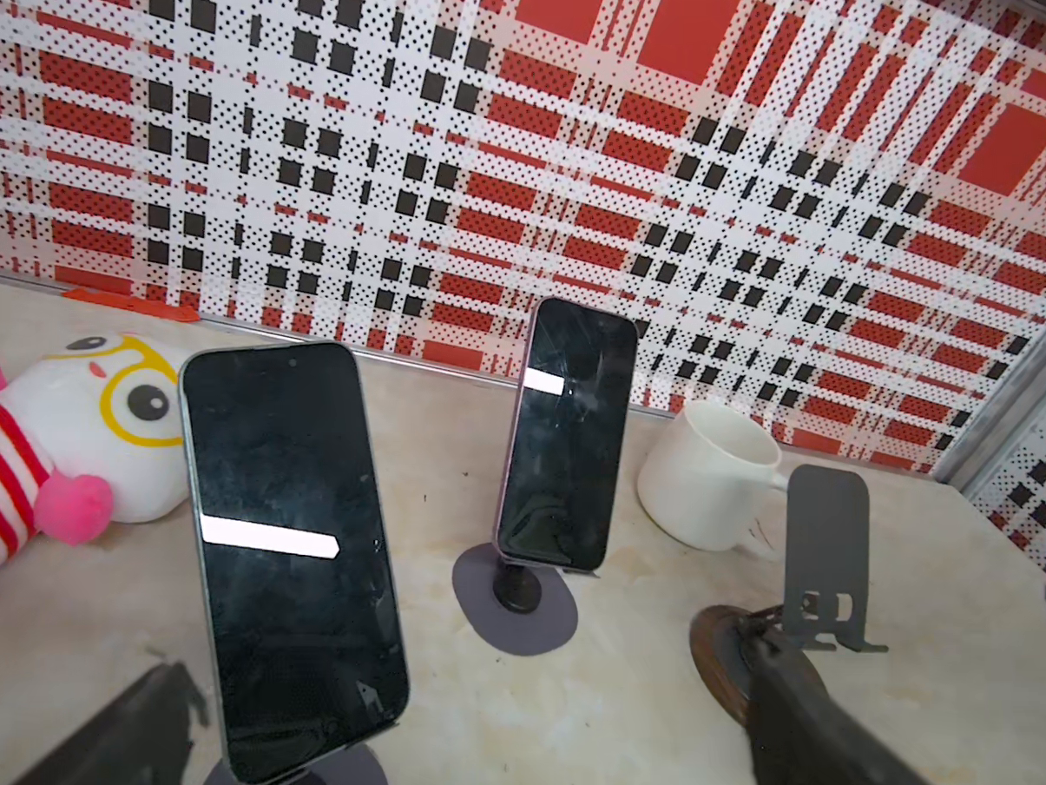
### With focus locked on the phone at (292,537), does the white mug sit behind the focus or in front of the focus?
Behind the focus.

### Suppose a person claims the white mug is closer to the lens than the phone. Is that person wrong or right?
Wrong.

### Cutting the photo along a vertical line between the white mug and the phone, which half, left or right, would the phone end up in?
Left.

### In a mirrored copy of the camera image, which side of the phone would the white mug appear on: left or right?
Left.

